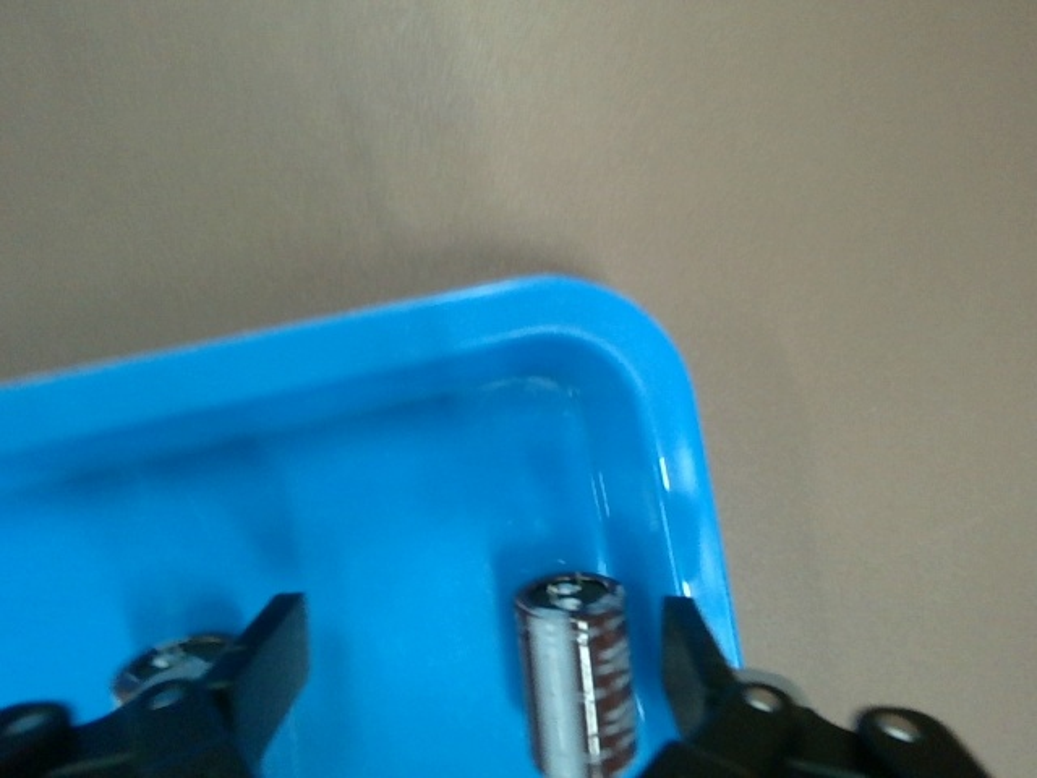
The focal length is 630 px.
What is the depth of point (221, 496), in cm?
16.7
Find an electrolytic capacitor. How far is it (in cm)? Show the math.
Location: (571, 615)
Opposite edges: (526, 681), (631, 671)
Size in pixels = sqrt((631 - 526)^2 + (681 - 671)^2) = 105 px
Actual size: about 2.7 cm
Depth = focal length * actual size / size in pixels = 630 * 2.7 / 105 = 16.2 cm
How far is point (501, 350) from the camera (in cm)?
15.0
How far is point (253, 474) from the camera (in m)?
0.168
